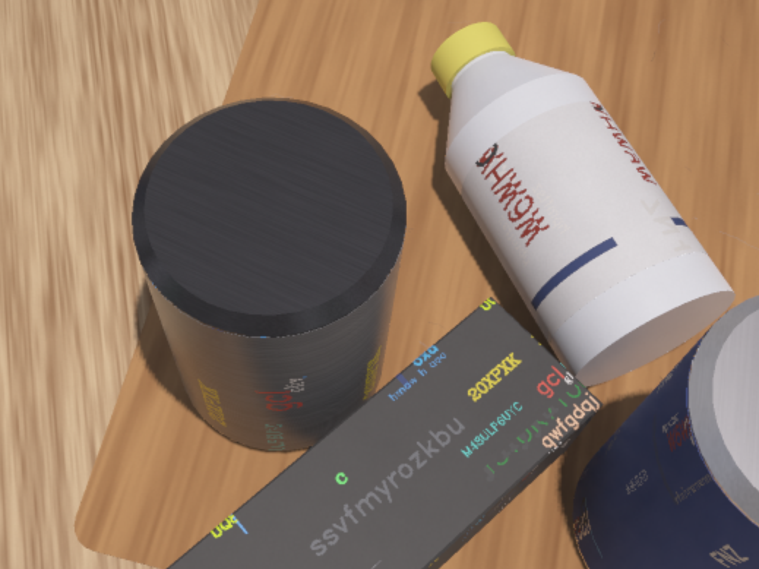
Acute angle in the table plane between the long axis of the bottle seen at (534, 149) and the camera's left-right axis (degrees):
64
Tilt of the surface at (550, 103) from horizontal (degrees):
2
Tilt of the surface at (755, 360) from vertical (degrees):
90
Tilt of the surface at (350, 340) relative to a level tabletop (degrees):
90
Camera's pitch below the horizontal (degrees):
64
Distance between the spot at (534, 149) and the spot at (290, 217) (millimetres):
111
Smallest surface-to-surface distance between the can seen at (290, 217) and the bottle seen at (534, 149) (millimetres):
45
